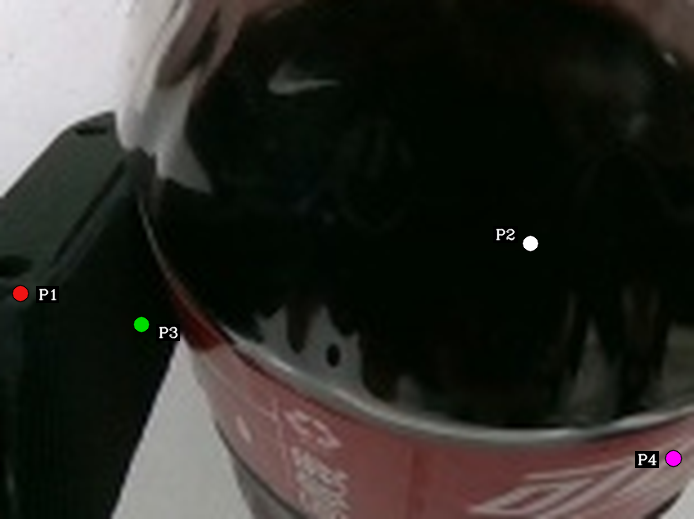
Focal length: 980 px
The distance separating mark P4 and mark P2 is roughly 1 inch.
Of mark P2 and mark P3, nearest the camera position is mark P2.
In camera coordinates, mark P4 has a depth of 3 inches.
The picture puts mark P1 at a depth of 3 inches.
